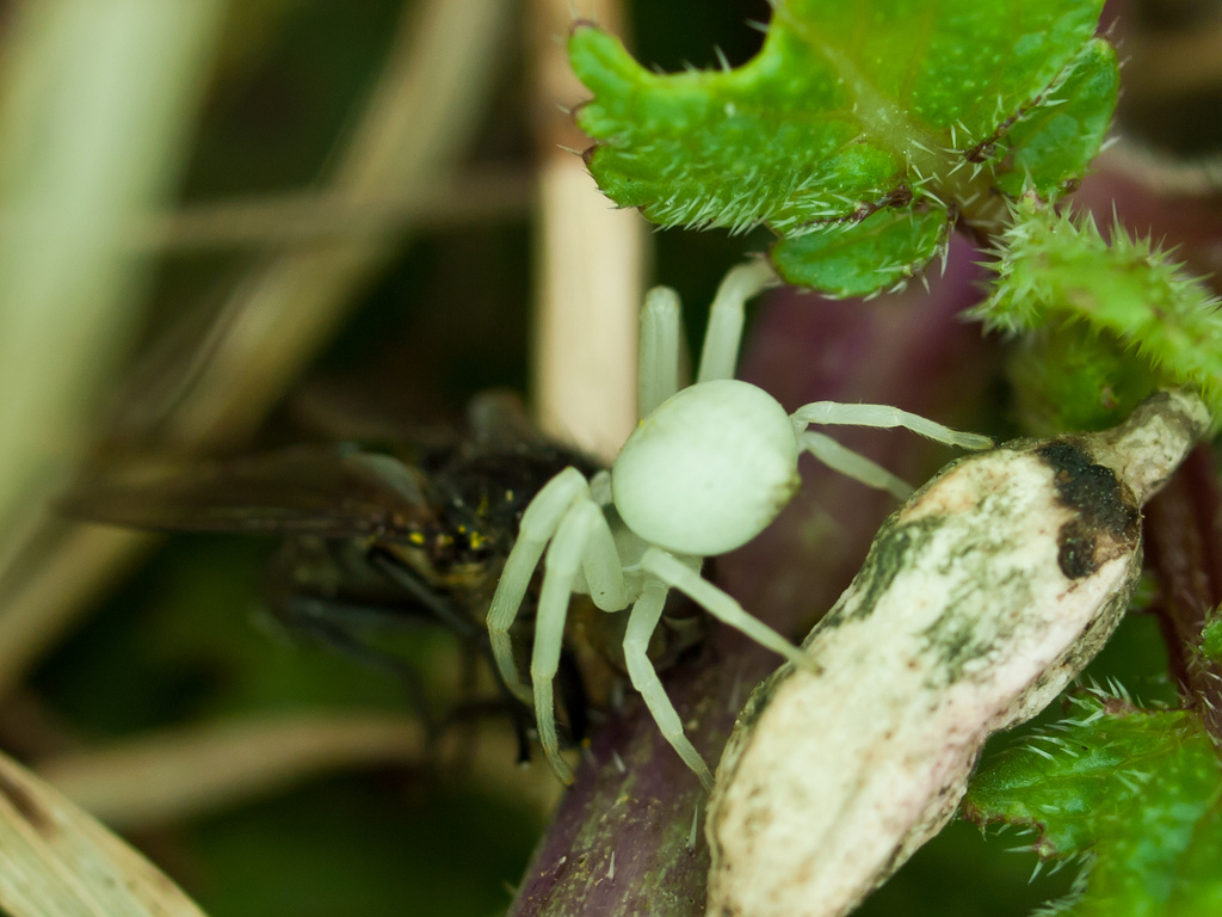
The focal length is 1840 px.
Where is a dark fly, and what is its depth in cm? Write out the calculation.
Pixel: (378, 536)
Opposite edges: (86, 477), (687, 628)
Apparent size = √((687 − 86)² + (628 − 477)²) = 620 px
Actual size ≈ 1.4 cm
Depth = focal length × actual size ÷ apparent size = 1840 × 1.4 ÷ 620 = 4.2 cm
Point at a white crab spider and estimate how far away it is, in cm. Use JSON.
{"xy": [674, 504], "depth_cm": 3.5}
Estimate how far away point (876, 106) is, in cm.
3.5
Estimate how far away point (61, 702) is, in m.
0.05
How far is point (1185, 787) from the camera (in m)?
0.03
